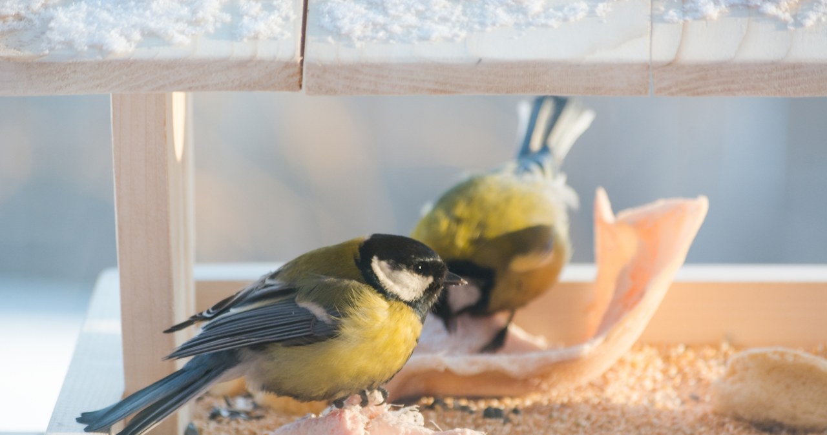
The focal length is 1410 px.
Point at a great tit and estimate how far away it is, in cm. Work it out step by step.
Pixel: (508, 222)
Edges: (453, 329), (570, 101)
Span in pixels = sqrt((570 - 453)^2 + (329 - 101)^2) = 256 px
Real span: about 9.5 cm
Distance from the camera = focal length * real span / span in pixels = 1410 * 9.5 / 256 = 52.3 cm
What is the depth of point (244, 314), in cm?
42.2
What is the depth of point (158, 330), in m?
0.44
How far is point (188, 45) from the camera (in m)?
0.38
